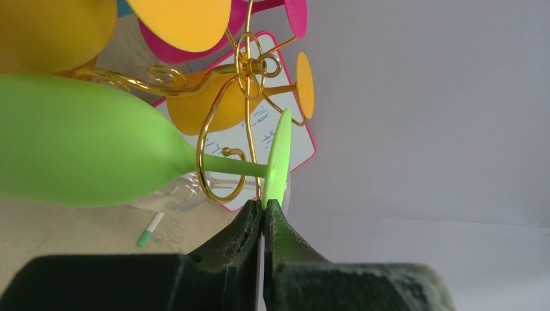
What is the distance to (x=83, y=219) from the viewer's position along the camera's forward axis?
42.0 cm

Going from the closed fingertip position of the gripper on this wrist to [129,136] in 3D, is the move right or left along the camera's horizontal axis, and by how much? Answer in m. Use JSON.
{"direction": "left", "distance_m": 0.072}

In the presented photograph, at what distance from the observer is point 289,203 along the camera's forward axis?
1.073 meters

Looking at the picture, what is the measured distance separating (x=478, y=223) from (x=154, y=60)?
106.3 centimetres

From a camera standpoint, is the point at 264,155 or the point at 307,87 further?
the point at 264,155

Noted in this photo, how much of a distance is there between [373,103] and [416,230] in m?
0.546

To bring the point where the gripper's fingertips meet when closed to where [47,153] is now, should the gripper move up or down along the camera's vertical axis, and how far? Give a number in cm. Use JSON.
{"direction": "up", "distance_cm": 2.7}

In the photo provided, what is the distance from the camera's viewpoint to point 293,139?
705mm

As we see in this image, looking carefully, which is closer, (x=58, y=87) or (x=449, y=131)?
(x=58, y=87)

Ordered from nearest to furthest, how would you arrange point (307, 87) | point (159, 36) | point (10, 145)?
point (159, 36), point (10, 145), point (307, 87)

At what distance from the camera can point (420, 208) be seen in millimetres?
922

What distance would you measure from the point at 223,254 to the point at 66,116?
0.411 feet

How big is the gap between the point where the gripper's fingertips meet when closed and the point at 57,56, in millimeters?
142

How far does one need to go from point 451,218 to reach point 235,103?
90.3 centimetres

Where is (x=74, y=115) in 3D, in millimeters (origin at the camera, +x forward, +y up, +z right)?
(143, 23, -106)

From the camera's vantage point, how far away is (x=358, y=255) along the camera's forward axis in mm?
946

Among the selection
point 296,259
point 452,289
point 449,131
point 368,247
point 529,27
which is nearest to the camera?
point 296,259

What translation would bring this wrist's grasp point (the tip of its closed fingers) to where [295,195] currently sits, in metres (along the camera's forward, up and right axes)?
(0.878, -0.114, 0.068)

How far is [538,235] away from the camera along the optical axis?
85.0cm

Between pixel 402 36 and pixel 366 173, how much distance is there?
0.429 meters

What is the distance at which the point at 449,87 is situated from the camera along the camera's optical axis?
574mm

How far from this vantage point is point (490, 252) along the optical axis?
85.3 cm

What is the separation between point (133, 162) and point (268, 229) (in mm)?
94

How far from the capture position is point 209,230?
742mm

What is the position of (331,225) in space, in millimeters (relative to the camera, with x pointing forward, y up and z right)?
(1044, -253, 195)

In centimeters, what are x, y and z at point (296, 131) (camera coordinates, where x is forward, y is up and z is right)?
(69.2, 6.6, 4.4)

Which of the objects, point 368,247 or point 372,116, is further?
point 368,247
